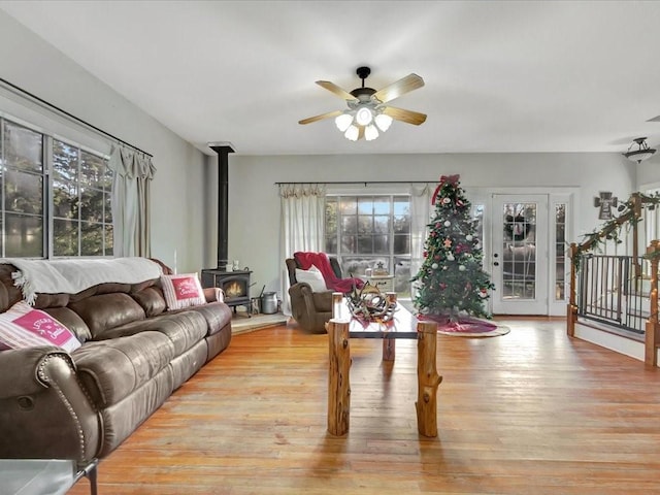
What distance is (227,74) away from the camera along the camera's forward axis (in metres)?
3.09

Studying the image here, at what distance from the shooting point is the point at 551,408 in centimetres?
236

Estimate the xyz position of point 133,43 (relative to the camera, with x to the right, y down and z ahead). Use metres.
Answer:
(-1.48, -1.54, 2.64)

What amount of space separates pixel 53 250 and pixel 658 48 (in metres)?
5.03

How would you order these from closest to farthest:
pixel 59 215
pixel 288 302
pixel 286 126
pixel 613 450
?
pixel 613 450 < pixel 59 215 < pixel 286 126 < pixel 288 302

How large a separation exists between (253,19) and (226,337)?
2.82 meters

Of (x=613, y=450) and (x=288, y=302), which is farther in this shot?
(x=288, y=302)

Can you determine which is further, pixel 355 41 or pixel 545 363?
pixel 545 363

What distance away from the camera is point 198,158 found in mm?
5562

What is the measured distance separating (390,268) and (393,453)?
4.07 m

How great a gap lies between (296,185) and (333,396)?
417cm

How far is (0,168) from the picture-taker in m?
2.42

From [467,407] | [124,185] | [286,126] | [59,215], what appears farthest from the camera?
[286,126]

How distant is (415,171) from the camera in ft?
18.7

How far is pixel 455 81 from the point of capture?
10.6 feet

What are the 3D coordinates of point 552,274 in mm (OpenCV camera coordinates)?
(3552, 437, 5590)

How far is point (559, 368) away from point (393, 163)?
370 cm

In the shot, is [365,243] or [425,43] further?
[365,243]

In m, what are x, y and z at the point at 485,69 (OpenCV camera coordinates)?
(1.33, -1.52, 2.99)

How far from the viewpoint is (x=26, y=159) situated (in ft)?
8.71

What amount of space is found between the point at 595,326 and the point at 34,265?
5.41 metres

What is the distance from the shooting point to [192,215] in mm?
5316

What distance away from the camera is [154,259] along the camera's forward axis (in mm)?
3951
